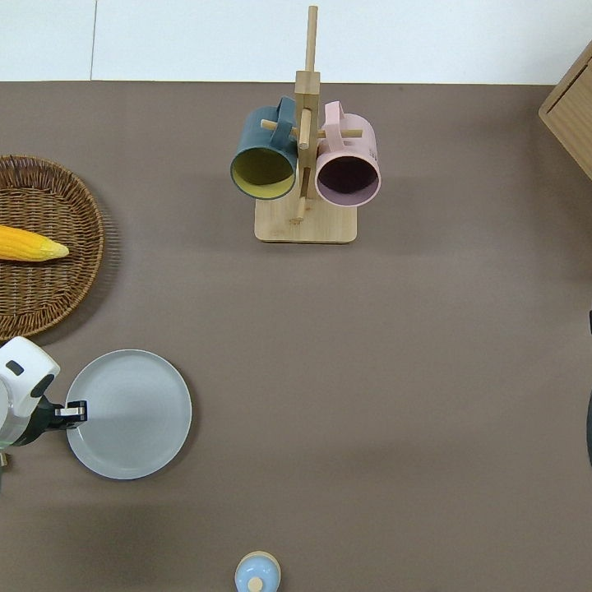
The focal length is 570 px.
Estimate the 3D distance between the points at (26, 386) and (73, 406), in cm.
12.9
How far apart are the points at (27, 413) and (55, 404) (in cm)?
8.2
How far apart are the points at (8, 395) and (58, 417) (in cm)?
11.9
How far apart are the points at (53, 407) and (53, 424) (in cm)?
4.1
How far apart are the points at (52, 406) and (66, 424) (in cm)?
8.1
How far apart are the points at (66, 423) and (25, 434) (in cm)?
11.8
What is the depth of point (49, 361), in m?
0.651
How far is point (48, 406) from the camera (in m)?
0.706
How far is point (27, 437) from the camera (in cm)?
68.2
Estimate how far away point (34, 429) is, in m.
0.684
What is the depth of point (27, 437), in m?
0.680
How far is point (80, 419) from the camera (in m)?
0.745
